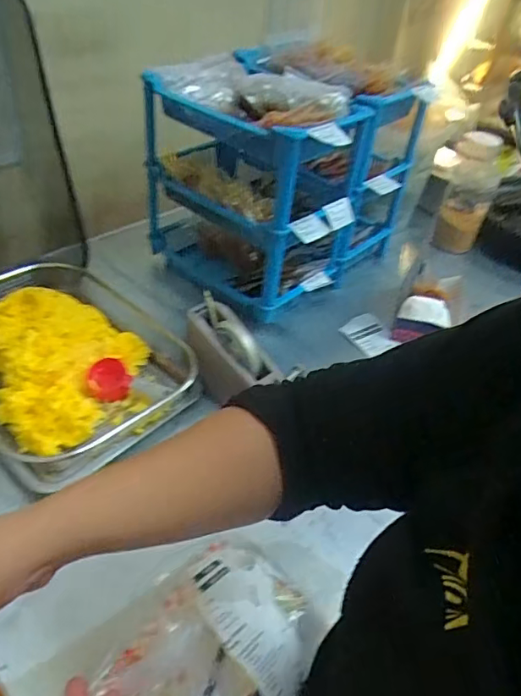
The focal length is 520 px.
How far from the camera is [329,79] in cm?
86.7

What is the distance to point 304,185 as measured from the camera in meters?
0.984

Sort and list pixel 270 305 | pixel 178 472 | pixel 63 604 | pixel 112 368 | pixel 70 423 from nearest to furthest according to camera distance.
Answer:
pixel 178 472, pixel 63 604, pixel 70 423, pixel 112 368, pixel 270 305

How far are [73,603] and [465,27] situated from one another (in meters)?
1.794

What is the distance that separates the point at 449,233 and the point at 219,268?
1.716ft

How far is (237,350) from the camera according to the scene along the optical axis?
0.716m

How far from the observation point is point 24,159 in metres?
0.926

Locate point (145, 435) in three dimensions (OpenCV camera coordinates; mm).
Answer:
(-149, 113, 674)

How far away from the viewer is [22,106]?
825 millimetres

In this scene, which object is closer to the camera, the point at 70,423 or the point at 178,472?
the point at 178,472

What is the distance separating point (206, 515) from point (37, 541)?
0.115m

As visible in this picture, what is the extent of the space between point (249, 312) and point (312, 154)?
0.261m

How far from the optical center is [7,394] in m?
0.669

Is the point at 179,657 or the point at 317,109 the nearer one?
the point at 179,657

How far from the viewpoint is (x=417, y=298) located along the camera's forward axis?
0.893 m

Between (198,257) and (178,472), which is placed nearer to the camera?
(178,472)

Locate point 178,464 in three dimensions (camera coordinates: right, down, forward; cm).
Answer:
(-5.8, 8.3, 37.0)

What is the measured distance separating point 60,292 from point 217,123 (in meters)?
0.357

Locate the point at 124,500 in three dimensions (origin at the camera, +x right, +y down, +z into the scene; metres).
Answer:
(-0.093, 0.104, 0.355)

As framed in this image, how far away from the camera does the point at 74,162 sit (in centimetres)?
126.7

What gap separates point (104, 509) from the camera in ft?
1.146

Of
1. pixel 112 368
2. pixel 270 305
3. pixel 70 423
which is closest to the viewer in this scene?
pixel 70 423

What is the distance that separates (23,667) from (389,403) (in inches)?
16.46
